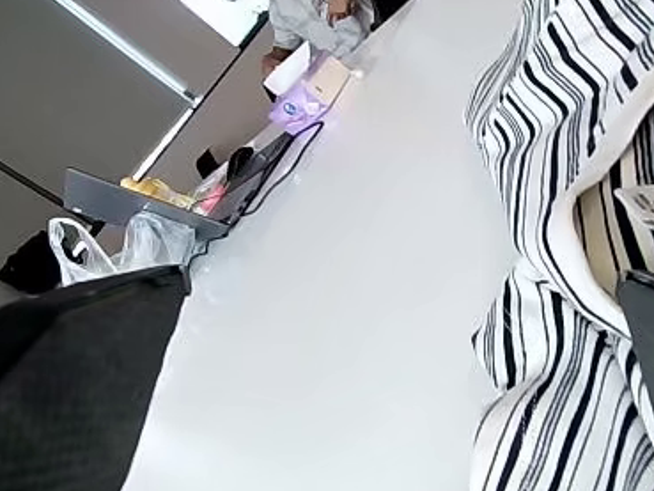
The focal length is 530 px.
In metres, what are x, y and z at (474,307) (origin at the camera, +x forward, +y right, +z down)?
(0.234, 0.066, 0.028)

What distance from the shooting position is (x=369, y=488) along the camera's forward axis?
219 mm

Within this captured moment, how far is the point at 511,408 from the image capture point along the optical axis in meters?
0.17

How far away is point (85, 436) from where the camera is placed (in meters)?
0.07

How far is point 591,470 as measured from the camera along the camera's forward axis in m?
0.13

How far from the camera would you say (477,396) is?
0.646ft

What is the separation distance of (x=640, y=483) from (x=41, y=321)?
129 mm

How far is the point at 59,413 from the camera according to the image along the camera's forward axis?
0.231ft

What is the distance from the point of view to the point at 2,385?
0.06 metres

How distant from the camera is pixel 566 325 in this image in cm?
16.3

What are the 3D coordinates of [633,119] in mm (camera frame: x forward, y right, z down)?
(173, 106, -44)

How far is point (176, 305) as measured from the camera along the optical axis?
0.334 ft

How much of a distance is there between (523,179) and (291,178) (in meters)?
0.59

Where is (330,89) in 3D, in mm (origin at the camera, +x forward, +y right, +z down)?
(876, 8, -250)
